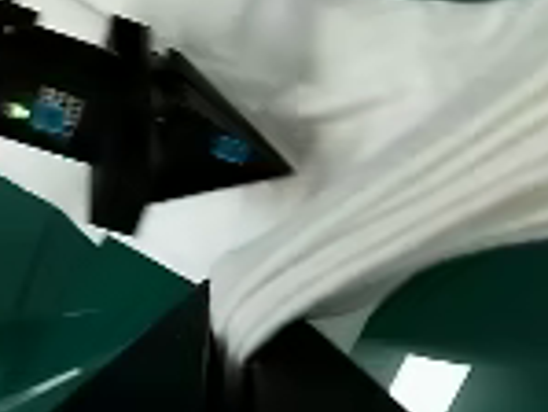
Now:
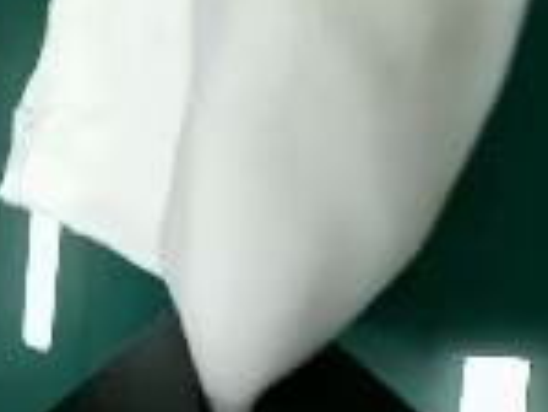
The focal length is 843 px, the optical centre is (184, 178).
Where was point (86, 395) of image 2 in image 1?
on the gripper
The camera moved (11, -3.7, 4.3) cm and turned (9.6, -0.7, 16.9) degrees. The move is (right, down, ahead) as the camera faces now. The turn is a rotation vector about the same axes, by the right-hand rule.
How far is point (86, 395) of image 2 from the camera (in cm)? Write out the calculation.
Same point in image 1: it moves with the camera, so can't triangulate
Depth by eye ≈ 11.5 cm
